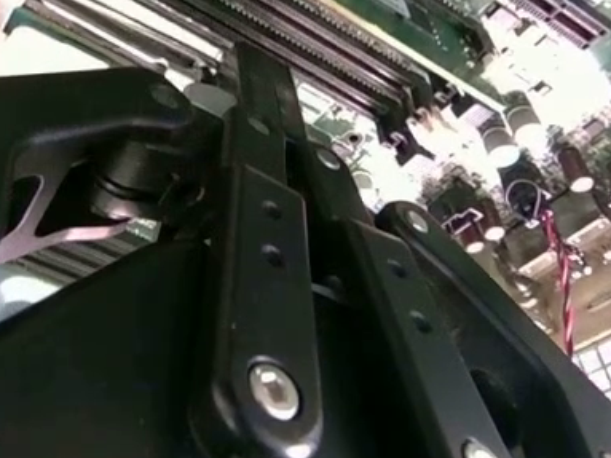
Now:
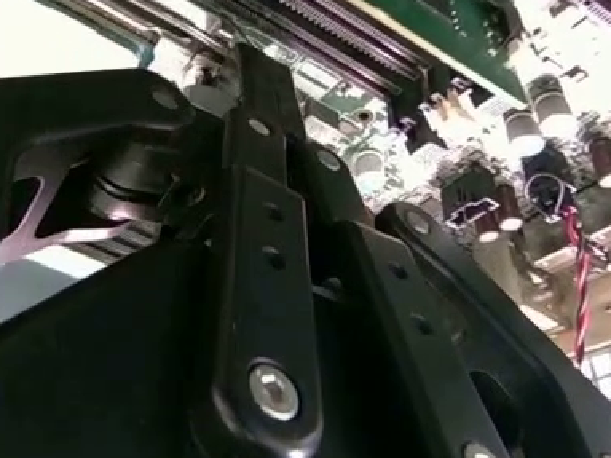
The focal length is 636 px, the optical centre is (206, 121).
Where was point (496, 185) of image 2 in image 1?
[478, 199]
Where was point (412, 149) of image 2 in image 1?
[402, 161]
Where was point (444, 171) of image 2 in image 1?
[429, 188]
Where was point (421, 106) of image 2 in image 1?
[408, 120]
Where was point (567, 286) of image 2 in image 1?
[549, 292]
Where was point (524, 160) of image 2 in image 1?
[501, 171]
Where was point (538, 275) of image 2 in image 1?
[522, 283]
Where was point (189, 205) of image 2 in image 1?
on the gripper
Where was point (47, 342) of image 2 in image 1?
on the gripper
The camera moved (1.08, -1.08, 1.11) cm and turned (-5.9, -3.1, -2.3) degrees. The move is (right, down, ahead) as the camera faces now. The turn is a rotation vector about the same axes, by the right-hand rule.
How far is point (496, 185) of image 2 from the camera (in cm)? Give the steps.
In image 1: (478, 199)
Lens distortion: small
With the camera's turn undone = (478, 199) rotated by (5.9, 3.1, 2.3) degrees = (515, 146)
Parallax in y = 146 - 185 = -39 px
Pixels from centre = 146 - 121 = 25 px
Depth = (focal length * move down - pixels from centre * move ahead) / parallax = (636 * (-1.08) - 25 * 1.11) / (-39) = (-686.88 - 27.75) / (-39) = -714.63 / (-39) = 18.3 cm
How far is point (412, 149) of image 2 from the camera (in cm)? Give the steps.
In image 1: (402, 161)
Lens distortion: small
With the camera's turn undone = (402, 161) rotated by (5.9, 3.1, 2.3) degrees = (439, 104)
Parallax in y = 104 - 149 = -45 px
Pixels from centre = 104 - 121 = -17 px
Depth = (focal length * move down - pixels from centre * move ahead) / parallax = (636 * (-1.08) - (-17) * 1.11) / (-45) = (-686.88 - (-18.87)) / (-45) = -668.01 / (-45) = 14.8 cm
